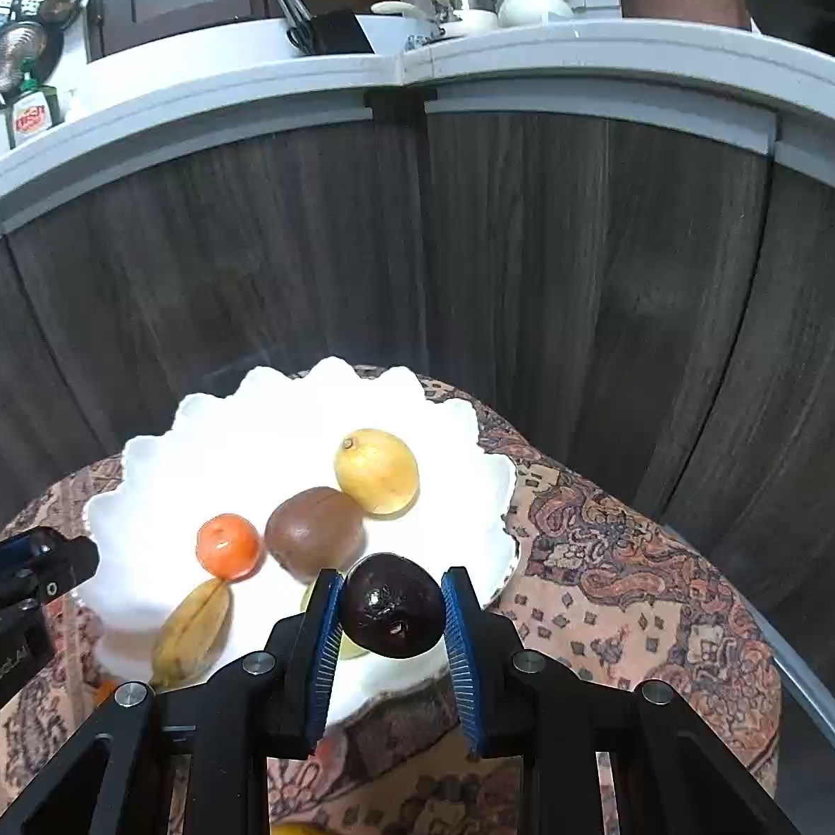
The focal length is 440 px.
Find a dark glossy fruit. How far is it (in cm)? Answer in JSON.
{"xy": [316, 529], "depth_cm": 25.0}
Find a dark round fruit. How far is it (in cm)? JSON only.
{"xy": [390, 609], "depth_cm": 10.2}
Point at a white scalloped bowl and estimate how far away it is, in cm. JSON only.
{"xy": [242, 453], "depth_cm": 33.9}
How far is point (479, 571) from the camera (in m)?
0.225
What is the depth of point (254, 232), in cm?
39.0
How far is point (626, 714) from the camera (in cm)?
6.1
